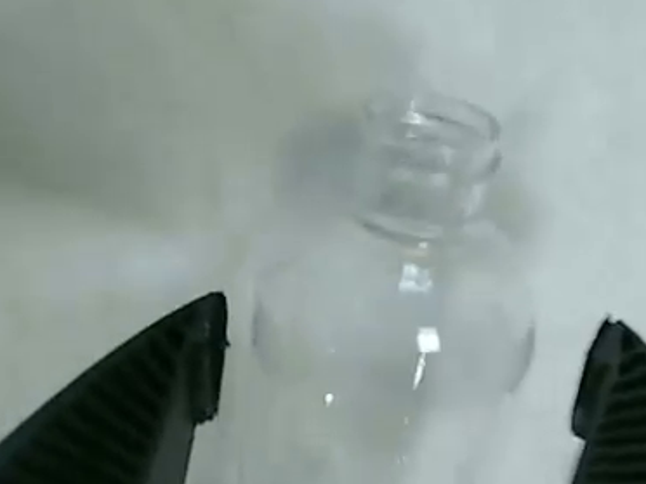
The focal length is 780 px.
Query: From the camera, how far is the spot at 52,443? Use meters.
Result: 0.097
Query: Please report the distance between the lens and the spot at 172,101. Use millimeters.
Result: 134
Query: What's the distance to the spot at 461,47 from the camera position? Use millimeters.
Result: 129
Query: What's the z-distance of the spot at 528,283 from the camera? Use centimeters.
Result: 14.5
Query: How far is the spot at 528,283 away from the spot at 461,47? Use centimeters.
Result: 4.5
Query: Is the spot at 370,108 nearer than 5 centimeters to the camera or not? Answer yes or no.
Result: no
